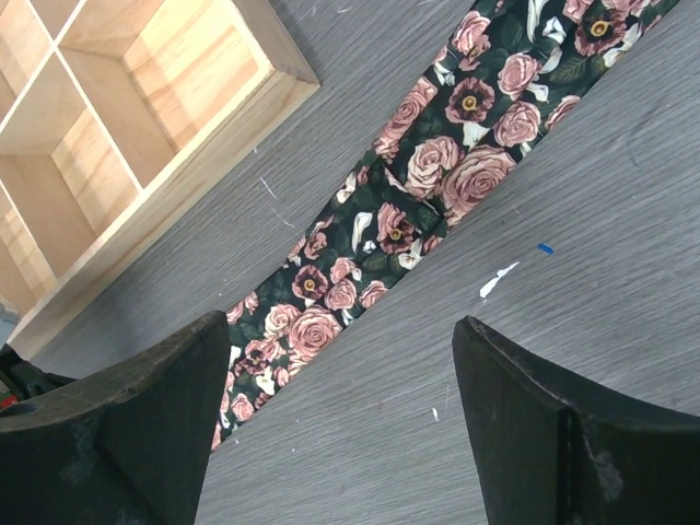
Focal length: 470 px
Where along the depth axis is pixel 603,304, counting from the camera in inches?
Somewhere near 9.0 inches.
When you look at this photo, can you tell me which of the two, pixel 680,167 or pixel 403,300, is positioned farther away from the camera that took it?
I think pixel 403,300.
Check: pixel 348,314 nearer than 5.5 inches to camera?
no
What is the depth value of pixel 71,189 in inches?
Roughly 14.5 inches.
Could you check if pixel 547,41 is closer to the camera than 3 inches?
no
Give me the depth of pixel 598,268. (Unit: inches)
Looks like 8.9 inches.
